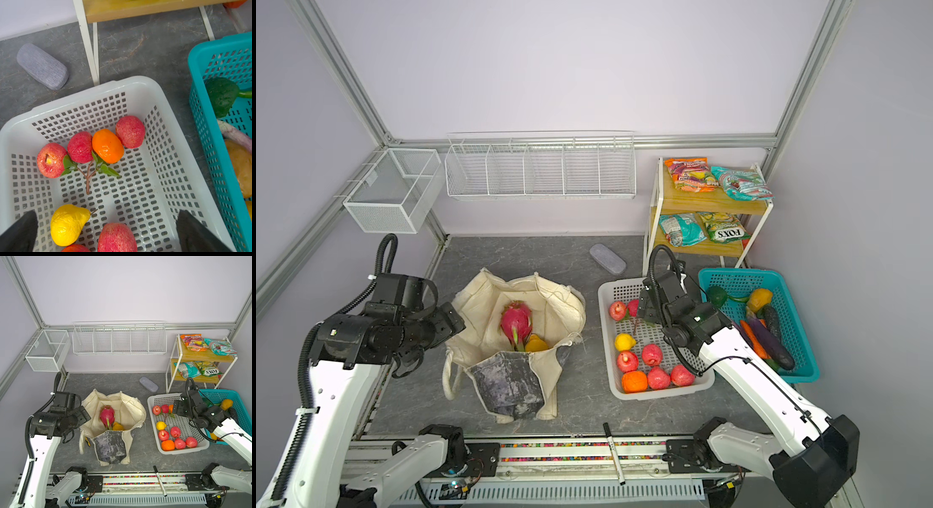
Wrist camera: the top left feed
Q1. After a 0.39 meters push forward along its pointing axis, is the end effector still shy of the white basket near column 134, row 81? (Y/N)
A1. N

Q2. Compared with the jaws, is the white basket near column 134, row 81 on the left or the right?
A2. Right, that's it.

